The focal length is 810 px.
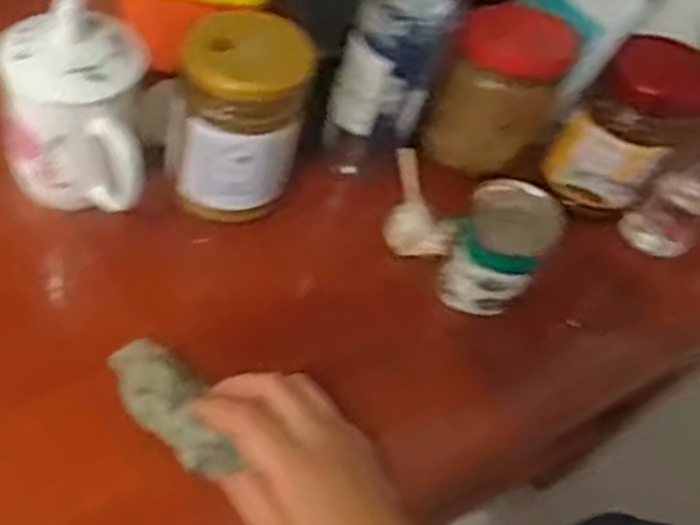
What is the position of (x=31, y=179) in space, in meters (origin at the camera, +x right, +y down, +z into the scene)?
(-0.205, -0.055, 0.494)

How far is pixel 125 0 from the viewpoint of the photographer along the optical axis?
564 mm

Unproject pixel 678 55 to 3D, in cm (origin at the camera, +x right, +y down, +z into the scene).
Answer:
(19.3, -12.9, 59.9)

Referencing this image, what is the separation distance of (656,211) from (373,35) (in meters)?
0.242

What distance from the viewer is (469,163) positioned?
61.8cm

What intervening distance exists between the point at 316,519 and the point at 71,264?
1.146 feet

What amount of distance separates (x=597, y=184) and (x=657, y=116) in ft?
0.213

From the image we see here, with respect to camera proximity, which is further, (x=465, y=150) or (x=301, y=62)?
(x=465, y=150)

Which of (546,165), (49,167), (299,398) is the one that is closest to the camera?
(299,398)

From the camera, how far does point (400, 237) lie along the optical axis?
0.571m

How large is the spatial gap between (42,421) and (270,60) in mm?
335

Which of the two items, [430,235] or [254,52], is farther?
[430,235]

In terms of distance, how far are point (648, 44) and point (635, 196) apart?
98 millimetres

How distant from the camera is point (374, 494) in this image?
1.383 feet

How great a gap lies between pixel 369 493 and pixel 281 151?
0.220 metres

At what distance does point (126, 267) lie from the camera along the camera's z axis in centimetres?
65.3

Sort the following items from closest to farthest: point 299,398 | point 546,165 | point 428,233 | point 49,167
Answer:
point 299,398, point 49,167, point 428,233, point 546,165

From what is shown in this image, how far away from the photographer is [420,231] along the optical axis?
1.858ft

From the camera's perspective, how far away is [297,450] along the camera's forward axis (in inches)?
15.86

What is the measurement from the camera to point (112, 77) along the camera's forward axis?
450 millimetres

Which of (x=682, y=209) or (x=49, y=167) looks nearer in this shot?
(x=49, y=167)

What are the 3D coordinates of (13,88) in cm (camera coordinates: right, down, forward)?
(-19.8, -10.4, 45.0)

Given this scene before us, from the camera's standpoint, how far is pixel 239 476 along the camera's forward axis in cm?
40.4
